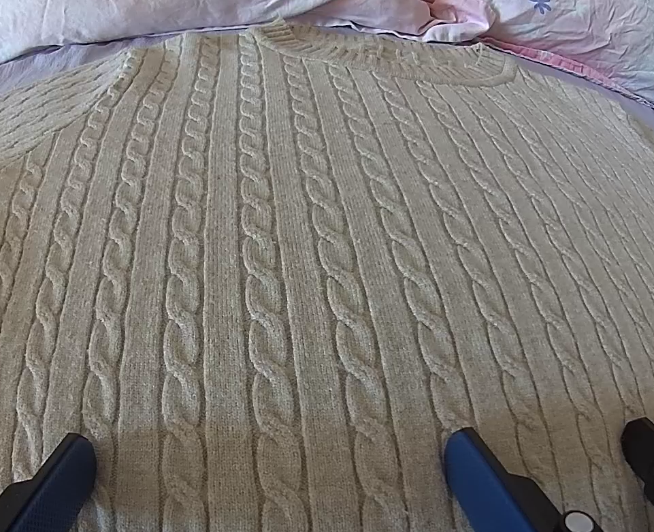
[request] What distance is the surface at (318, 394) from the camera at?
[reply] It's about 11.9 centimetres away.
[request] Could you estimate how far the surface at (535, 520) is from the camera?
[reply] 6.7 centimetres from the camera.
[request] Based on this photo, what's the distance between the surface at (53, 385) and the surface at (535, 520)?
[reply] They're about 13.8 centimetres apart.
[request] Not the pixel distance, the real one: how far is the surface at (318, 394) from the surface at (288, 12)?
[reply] That's roughly 32.4 centimetres.
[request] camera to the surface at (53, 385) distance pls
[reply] Estimated at 10.8 centimetres.
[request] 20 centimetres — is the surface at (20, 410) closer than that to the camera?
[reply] Yep
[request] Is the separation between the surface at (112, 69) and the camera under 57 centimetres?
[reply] Yep
